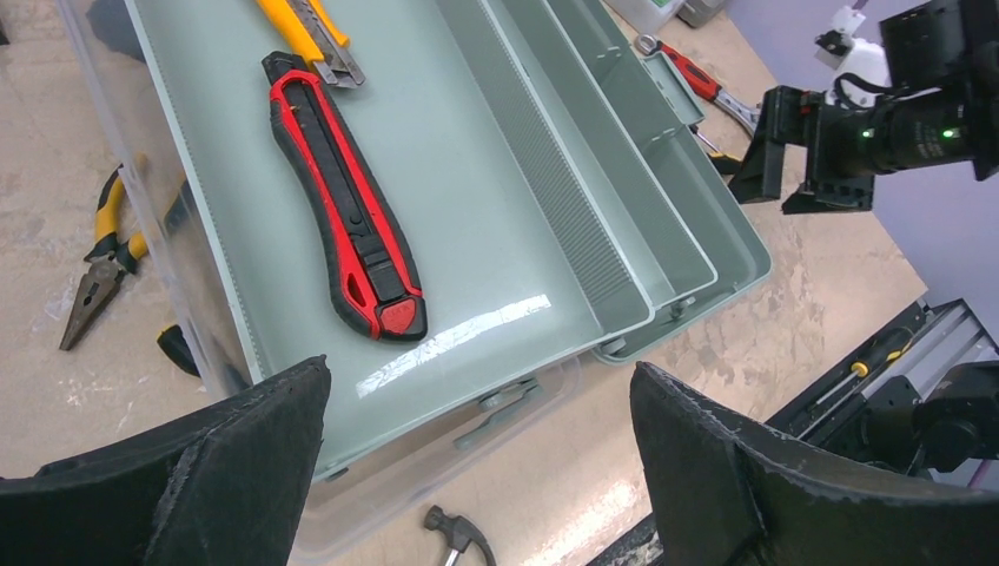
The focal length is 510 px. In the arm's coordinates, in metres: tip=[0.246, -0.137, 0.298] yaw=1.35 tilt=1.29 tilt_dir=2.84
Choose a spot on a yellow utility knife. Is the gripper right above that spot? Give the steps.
Yellow utility knife: pixel (310, 38)
Going straight down, the gripper lands at: (439, 414)
Offset right in the picture ≈ -0.080 m
Offset up in the picture ≈ 0.187 m
Picture right, in the arm's axes = (cos(yaw), sin(yaw)) = (cos(1.35), sin(1.35)) = (0.219, 0.976)
Picture up, in the arm's axes = (-sin(yaw), cos(yaw)) = (-0.976, 0.219)
Move = offset right × picture right + offset up × picture up = -0.080 × (0.219, 0.976) + 0.187 × (-0.976, 0.219) = (-0.200, -0.037) m
Target = tip + move = (0.246, -0.137) + (-0.200, -0.037) = (0.046, -0.174) m
Distance to move = √((-0.200)² + (-0.037)²) = 0.203 m
Lined up (within 0.02 m)? 0.203 ≥ 0.02, so no
